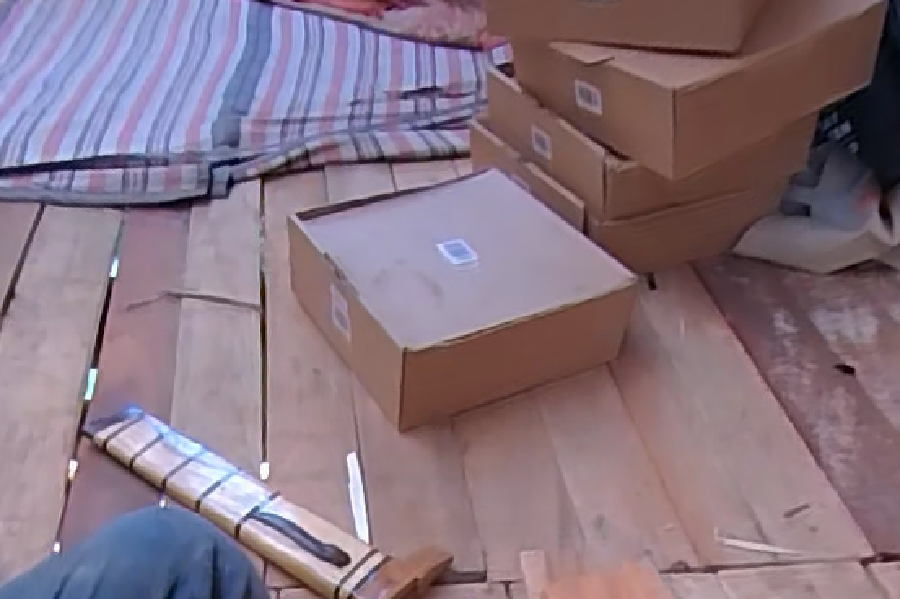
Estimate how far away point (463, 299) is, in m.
0.904
